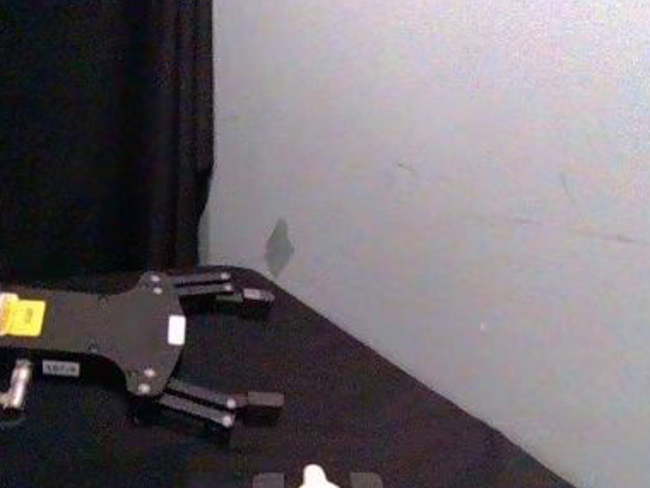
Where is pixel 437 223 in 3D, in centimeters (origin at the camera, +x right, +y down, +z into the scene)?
(9.6, -1.7, 58.9)

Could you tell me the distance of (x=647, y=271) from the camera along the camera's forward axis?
432 mm

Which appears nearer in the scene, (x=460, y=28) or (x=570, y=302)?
(x=570, y=302)

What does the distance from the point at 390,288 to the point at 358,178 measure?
0.378 feet

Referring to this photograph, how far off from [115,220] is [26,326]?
2.177 ft

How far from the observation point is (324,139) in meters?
0.724

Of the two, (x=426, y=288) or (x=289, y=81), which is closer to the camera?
(x=426, y=288)

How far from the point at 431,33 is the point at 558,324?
0.261 meters

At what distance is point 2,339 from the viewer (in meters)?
0.310

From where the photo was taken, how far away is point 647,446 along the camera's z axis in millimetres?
438

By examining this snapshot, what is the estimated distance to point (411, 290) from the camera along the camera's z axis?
62.3cm

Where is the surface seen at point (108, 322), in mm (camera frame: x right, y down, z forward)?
(-110, 40, 335)

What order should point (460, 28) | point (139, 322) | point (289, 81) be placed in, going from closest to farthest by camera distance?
point (139, 322) → point (460, 28) → point (289, 81)

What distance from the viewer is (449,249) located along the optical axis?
1.900 ft

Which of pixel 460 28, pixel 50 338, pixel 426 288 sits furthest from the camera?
pixel 426 288

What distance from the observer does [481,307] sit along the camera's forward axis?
553 mm

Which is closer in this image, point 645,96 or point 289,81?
point 645,96

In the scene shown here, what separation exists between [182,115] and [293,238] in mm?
270

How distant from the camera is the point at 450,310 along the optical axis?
0.582 metres

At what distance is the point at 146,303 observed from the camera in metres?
0.351

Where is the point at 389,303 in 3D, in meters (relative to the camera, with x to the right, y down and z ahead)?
(0.061, 0.058, 0.651)

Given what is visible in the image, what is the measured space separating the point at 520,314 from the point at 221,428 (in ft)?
0.948

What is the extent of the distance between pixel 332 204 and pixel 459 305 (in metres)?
0.204
